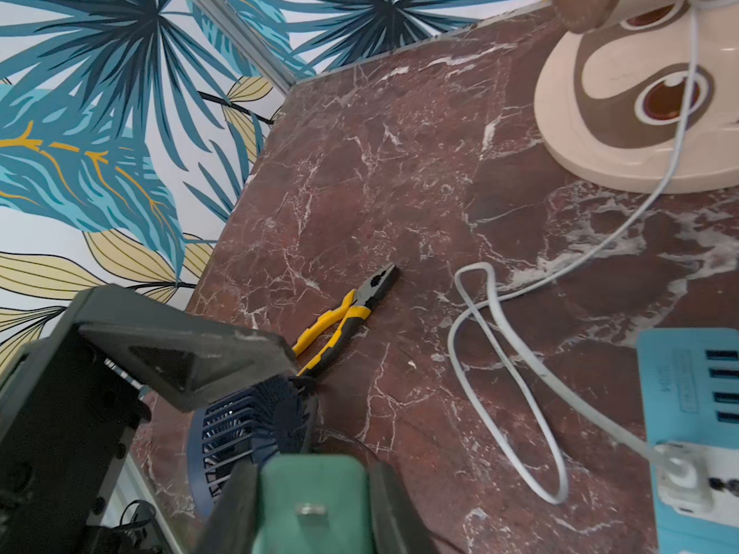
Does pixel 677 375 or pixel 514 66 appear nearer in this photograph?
pixel 677 375

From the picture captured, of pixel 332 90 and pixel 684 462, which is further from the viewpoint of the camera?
pixel 332 90

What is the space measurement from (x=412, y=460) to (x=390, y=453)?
2.2 centimetres

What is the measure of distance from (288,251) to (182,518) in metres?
0.357

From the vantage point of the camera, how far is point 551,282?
0.342m

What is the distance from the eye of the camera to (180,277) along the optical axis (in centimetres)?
70.7

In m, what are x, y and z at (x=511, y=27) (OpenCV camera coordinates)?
(0.165, -0.278, 0.478)

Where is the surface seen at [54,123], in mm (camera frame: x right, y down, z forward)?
(-485, -222, 511)

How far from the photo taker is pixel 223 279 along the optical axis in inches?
24.78

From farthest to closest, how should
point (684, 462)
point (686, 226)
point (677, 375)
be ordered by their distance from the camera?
point (686, 226), point (677, 375), point (684, 462)

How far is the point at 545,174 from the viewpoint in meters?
0.381

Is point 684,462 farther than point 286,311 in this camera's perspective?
No

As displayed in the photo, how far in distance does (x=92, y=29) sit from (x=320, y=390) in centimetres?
62.4

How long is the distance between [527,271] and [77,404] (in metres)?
0.337

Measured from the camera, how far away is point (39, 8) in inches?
18.68

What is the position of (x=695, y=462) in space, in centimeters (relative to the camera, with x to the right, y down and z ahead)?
(16.8, 9.1, 23.2)

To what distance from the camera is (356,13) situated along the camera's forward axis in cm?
59.3

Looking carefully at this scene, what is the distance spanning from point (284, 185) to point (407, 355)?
0.377 meters

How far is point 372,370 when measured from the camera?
0.400 m

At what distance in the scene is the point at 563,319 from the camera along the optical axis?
327 mm

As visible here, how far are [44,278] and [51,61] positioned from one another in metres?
0.312

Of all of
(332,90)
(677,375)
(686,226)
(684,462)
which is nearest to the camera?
(684,462)

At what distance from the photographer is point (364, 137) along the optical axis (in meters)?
0.559
